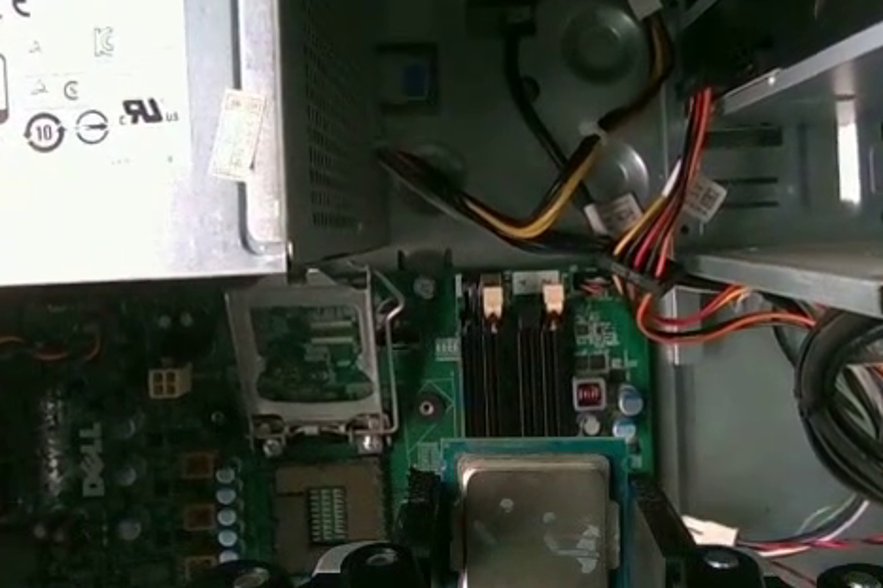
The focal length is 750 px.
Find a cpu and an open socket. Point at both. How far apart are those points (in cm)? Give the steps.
Cpu: pixel (536, 528), depth: about 14.5 cm
Open socket: pixel (328, 507), depth: about 26.5 cm
Difference in the image plane: about 7.8 cm
Depth difference = 26.5 - 14.5 = 12.0 cm
Distance = sqrt(difference in the image plane^2 + depth difference^2) = sqrt(7.8^2 + 12.0^2) = 14.3 cm
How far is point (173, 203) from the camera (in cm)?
12.6
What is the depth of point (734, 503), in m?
0.284
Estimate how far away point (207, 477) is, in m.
0.262
